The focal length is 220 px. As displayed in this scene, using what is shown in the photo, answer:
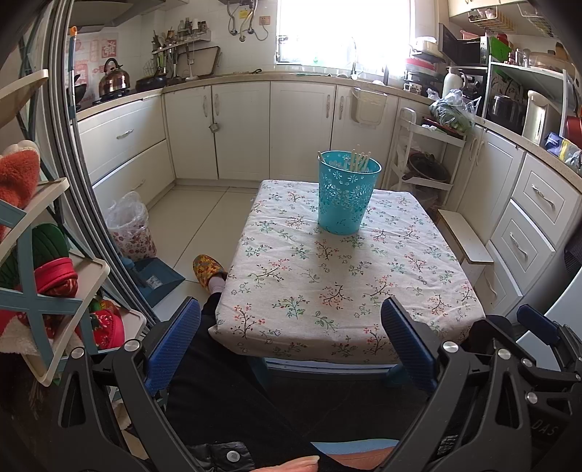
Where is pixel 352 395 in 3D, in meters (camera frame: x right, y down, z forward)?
(0.201, 0.511, 0.558)

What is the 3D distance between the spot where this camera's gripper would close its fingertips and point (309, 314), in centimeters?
21.8

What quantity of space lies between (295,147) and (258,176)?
0.324m

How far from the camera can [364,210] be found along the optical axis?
1.537 feet

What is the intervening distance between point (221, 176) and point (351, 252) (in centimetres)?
128.0

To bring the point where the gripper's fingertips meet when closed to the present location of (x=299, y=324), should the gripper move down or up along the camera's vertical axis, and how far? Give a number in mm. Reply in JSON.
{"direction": "down", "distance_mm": 97}

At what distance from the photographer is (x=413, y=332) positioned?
0.076 meters

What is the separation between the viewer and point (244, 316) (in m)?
0.316

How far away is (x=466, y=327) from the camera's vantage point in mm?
291

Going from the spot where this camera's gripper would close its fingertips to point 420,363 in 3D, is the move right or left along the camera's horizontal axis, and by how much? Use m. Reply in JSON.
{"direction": "right", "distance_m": 0.050}

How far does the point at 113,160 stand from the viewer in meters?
0.865

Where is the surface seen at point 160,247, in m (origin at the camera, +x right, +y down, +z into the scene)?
(-0.689, 0.062, 1.051)

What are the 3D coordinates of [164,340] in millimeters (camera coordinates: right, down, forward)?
(-50, 42, 72)

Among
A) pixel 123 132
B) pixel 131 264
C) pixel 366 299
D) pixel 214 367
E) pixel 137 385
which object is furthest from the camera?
pixel 123 132

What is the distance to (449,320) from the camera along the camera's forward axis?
30.3cm

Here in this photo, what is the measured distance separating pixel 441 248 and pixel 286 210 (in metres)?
0.407

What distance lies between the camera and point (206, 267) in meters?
0.821

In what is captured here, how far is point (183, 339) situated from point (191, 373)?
0.227 meters

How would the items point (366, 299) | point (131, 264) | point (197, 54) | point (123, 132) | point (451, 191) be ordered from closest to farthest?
point (366, 299) < point (131, 264) < point (123, 132) < point (451, 191) < point (197, 54)

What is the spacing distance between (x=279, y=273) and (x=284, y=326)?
109mm

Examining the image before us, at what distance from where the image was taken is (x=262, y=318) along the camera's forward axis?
31.8 cm

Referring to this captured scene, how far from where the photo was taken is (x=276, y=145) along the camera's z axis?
1.306 m

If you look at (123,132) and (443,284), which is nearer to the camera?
(443,284)

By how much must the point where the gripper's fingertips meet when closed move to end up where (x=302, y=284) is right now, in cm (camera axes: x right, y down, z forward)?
(2.2, 4.9, 24.8)

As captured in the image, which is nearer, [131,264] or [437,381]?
[437,381]

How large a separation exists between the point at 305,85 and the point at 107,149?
1.125 meters

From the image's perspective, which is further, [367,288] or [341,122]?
[341,122]
